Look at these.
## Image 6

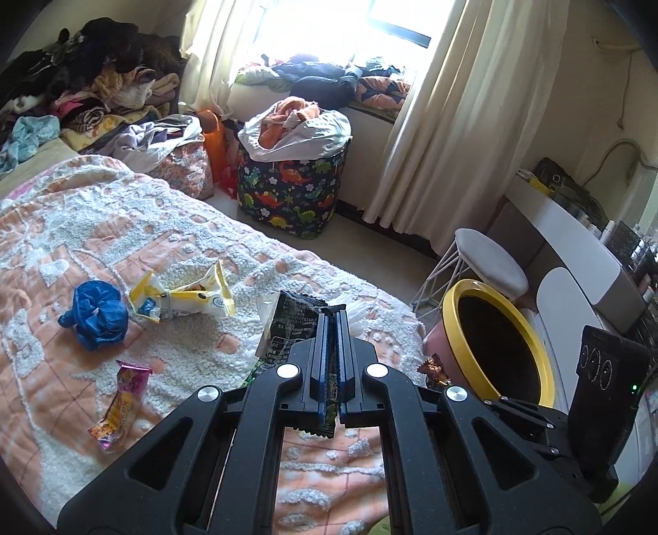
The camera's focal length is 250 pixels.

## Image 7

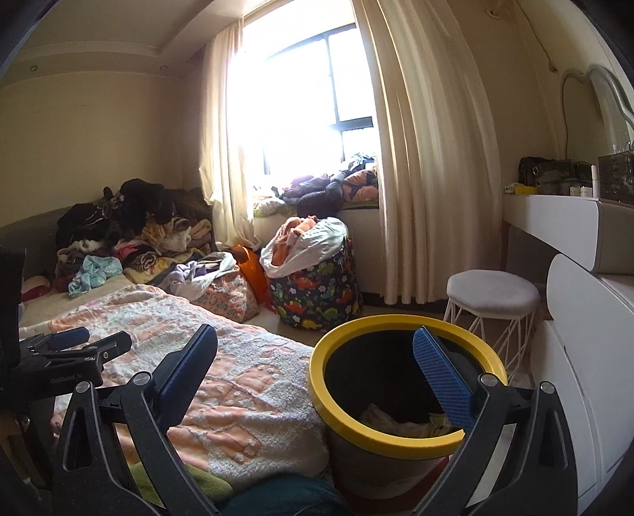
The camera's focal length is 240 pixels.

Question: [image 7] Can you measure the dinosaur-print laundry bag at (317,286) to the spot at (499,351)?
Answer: 881 mm

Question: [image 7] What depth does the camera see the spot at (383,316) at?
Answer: 402 mm

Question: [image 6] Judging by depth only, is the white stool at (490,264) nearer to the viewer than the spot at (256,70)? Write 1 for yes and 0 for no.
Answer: 1

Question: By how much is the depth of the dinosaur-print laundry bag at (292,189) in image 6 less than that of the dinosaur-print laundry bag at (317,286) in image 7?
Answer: 161 mm

